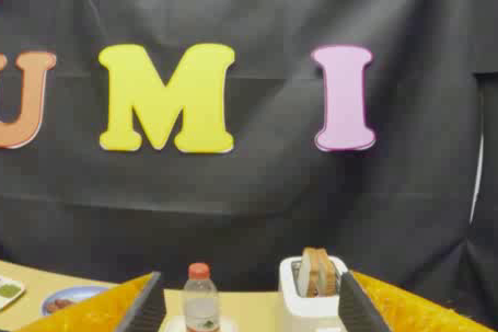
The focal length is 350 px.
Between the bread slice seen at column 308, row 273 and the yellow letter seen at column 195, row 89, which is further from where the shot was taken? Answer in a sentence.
The yellow letter is farther.
